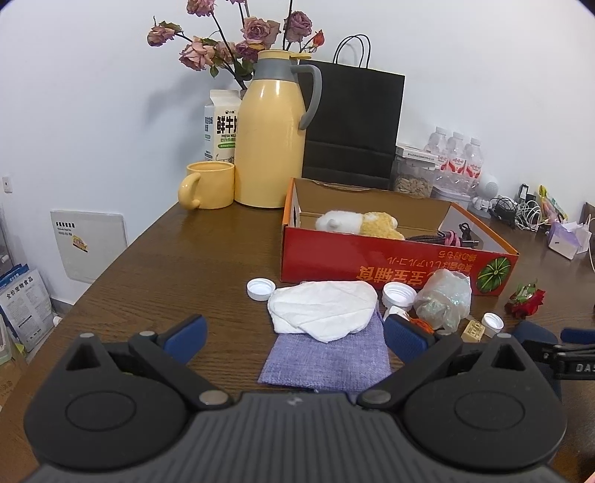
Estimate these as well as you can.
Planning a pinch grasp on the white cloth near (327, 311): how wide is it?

I'd estimate 10 cm.

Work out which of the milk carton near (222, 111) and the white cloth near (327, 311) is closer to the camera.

The nearer one is the white cloth.

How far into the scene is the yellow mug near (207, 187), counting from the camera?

I'd say 48 cm.

